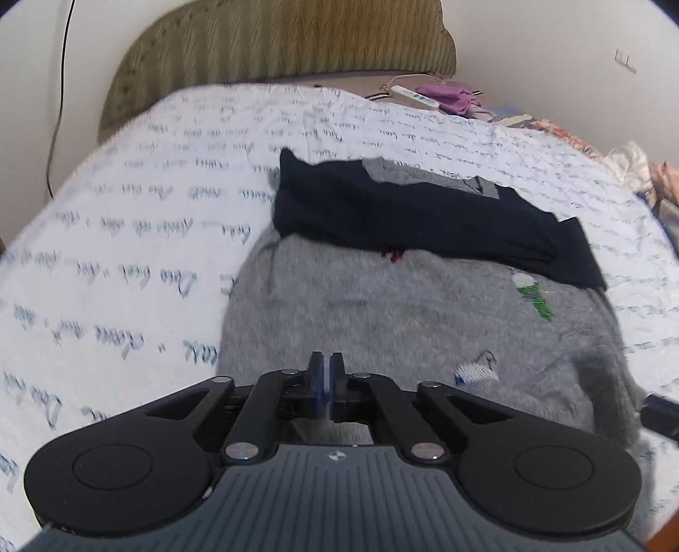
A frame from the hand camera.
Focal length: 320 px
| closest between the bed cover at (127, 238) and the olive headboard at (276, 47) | The bed cover |
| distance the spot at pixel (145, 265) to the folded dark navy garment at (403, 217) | 25.1 centimeters |
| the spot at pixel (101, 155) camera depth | 37.7 centimeters |
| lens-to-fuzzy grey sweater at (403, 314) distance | 23.9 centimeters |
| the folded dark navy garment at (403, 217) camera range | 30.9 centimeters |
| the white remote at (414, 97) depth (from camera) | 87.5 centimeters |
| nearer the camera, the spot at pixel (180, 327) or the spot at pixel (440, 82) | The spot at pixel (180, 327) |
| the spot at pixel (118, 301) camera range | 21.4 centimeters |
